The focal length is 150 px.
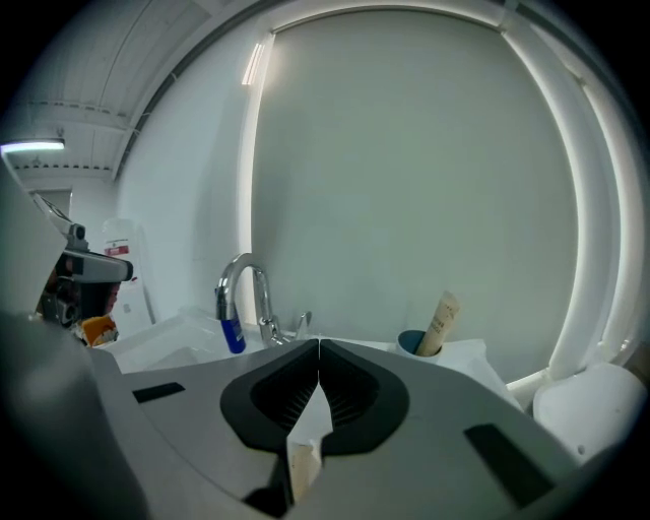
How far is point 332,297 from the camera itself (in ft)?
1.545

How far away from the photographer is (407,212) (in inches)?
14.89

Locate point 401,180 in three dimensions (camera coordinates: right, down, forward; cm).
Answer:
(21.2, -22.9, 36.9)

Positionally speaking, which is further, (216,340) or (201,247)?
(201,247)

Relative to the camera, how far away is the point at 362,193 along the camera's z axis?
40.5 cm

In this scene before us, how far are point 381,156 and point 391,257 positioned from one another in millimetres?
291

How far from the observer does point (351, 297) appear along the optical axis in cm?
45.4

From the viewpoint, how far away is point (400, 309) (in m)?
0.417

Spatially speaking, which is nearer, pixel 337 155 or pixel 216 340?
pixel 216 340

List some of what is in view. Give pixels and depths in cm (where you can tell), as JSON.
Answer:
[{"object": "handle", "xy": [440, 323]}, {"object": "cup", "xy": [414, 343], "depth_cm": 22.9}]

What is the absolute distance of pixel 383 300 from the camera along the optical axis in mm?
428

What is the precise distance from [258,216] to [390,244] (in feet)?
1.468

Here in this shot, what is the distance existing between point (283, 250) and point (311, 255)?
99 mm

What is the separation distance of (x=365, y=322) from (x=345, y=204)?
36.0 centimetres

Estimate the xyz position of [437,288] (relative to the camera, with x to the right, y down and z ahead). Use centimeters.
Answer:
(32.3, 7.6, 38.1)

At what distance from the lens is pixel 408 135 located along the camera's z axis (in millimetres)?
338

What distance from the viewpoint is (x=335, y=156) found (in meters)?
0.408

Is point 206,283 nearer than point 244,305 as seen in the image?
Yes
